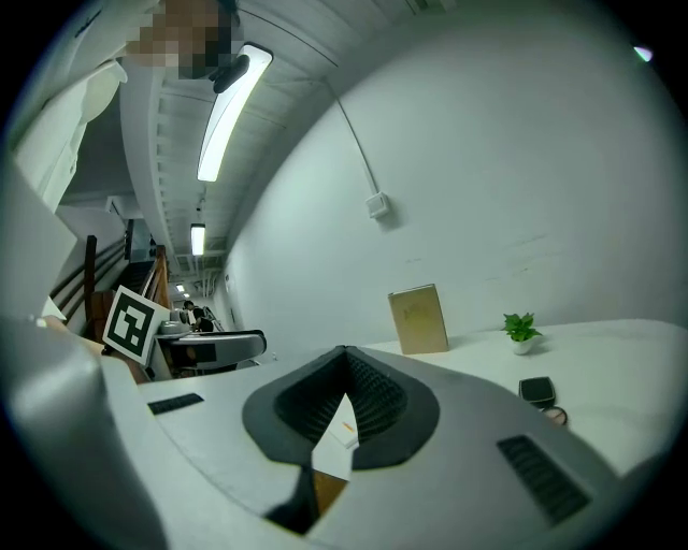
sensor-to-surface at (339, 289) distance: 0.94 m
greater camera distance (the surface at (409, 233), the surface at (247, 322)): the surface at (247, 322)
depth of the surface at (206, 295): 4.49 m
direct distance the surface at (383, 260)–the surface at (206, 295): 6.25 m
3D dist the surface at (229, 155) to the surface at (247, 322): 2.58 m
more distant: the surface at (383, 260) or the surface at (195, 249): the surface at (195, 249)
